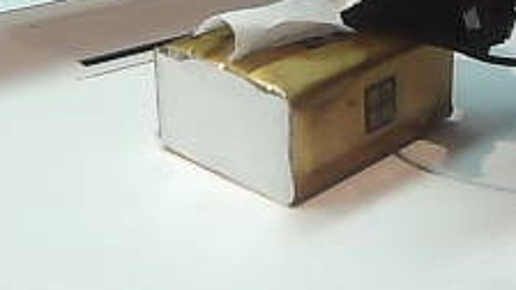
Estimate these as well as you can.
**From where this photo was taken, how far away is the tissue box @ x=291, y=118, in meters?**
0.490 meters

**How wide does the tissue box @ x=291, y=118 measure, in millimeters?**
81 millimeters

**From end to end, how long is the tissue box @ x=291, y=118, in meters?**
0.153 meters

